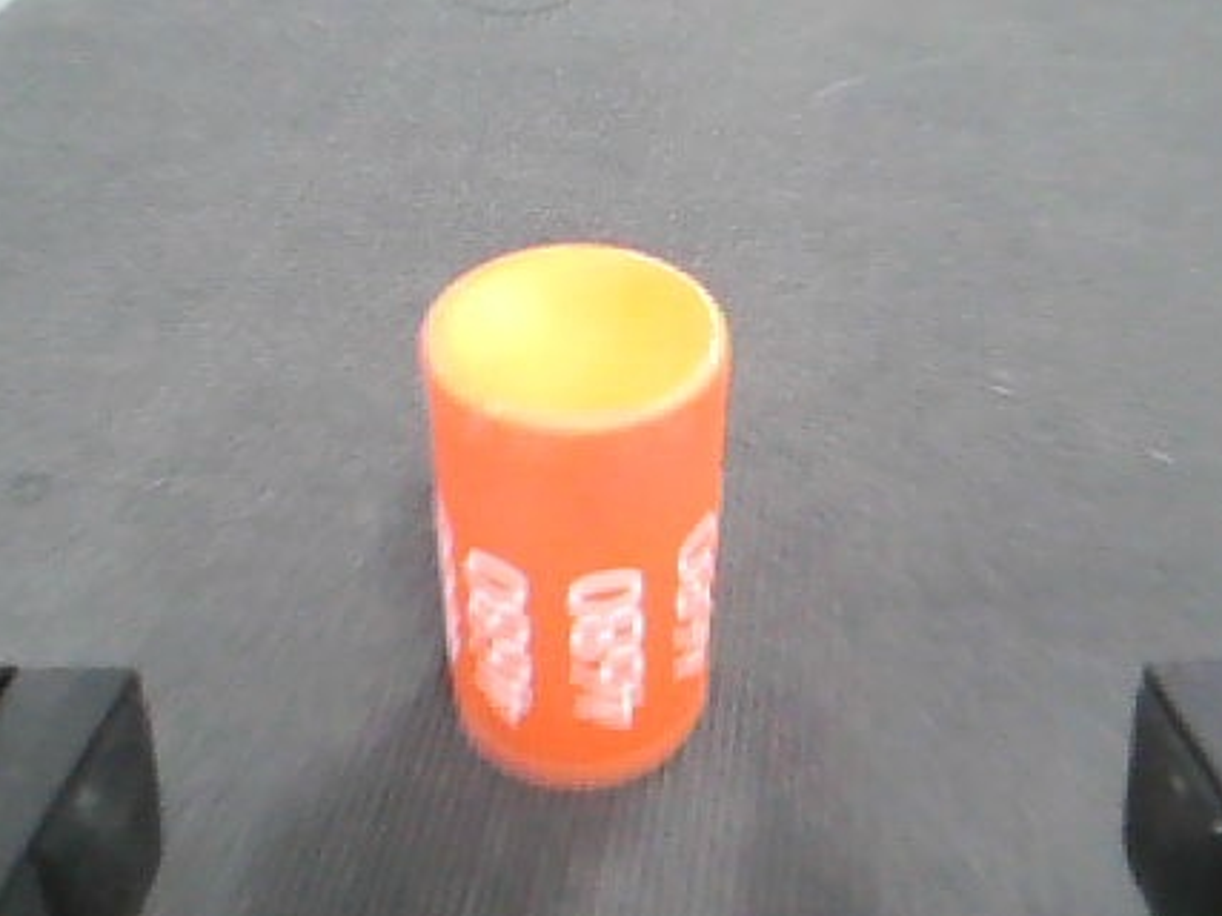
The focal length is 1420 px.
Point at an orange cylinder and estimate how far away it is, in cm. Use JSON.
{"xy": [579, 359], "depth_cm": 18.9}
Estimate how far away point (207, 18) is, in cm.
43.5
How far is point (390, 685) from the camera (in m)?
0.240
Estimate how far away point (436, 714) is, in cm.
23.6
